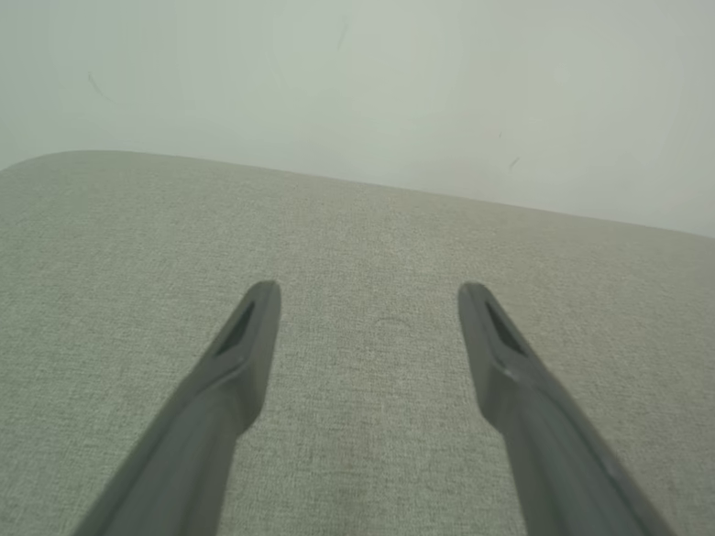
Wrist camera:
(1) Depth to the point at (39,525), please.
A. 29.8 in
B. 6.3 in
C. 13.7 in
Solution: B
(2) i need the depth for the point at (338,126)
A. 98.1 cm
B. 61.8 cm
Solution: B
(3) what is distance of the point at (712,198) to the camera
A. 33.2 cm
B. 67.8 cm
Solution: B
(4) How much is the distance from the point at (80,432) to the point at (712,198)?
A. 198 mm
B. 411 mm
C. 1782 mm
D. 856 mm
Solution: D
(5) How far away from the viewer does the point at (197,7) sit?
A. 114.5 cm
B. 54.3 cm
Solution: B
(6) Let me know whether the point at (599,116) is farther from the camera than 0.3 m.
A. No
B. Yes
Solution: B
